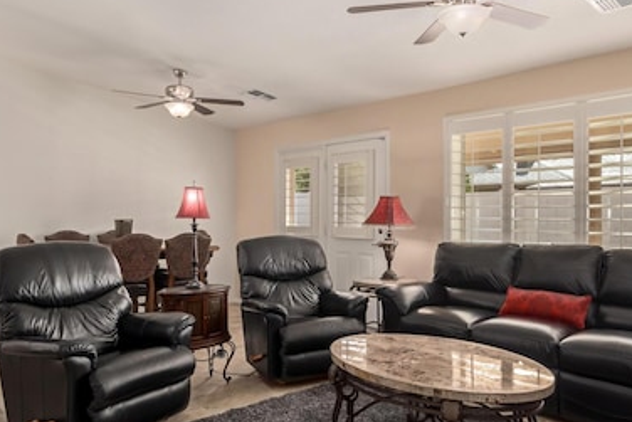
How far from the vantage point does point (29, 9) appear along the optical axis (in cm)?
451

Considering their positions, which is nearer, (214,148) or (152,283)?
(152,283)

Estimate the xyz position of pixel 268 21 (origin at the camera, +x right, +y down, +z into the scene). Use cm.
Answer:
(-38, -152, 414)

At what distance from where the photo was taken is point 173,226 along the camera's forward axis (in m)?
7.46

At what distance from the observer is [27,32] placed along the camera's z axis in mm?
5078

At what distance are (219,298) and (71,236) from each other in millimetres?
2824

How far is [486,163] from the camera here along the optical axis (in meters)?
4.92

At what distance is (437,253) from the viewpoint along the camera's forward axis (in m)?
4.67

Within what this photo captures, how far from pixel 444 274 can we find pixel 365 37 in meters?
2.14

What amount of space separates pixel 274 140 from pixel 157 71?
202cm

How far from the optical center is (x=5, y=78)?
6058 mm

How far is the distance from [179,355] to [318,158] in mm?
3903

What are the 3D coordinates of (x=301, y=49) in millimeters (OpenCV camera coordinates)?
(-123, -1462, 4689)

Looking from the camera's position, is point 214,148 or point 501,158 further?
point 214,148

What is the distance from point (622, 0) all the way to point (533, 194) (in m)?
1.75

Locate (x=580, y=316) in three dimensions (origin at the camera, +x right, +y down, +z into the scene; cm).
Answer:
(185, 74, 359)

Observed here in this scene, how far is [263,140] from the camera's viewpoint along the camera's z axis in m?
7.56

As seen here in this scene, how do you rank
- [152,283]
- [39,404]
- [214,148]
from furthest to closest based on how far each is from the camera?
[214,148]
[152,283]
[39,404]

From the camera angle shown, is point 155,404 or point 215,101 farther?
point 215,101

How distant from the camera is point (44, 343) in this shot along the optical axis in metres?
2.82

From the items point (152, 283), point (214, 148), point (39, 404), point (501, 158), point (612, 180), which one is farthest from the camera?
point (214, 148)

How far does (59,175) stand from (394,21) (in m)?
4.62

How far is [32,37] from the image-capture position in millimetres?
5203
